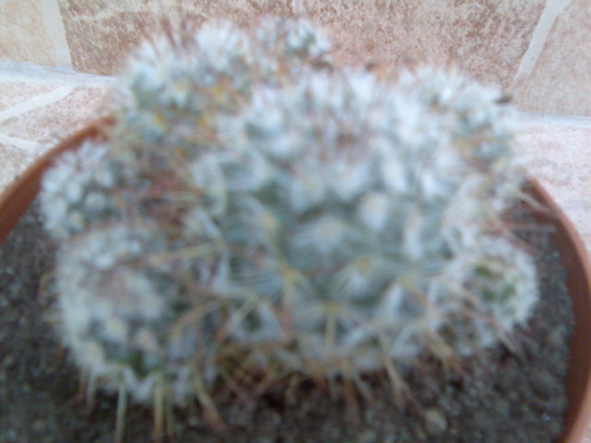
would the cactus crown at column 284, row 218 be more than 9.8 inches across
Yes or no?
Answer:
no
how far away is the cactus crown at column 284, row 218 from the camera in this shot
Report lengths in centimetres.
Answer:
Around 17.3 centimetres.
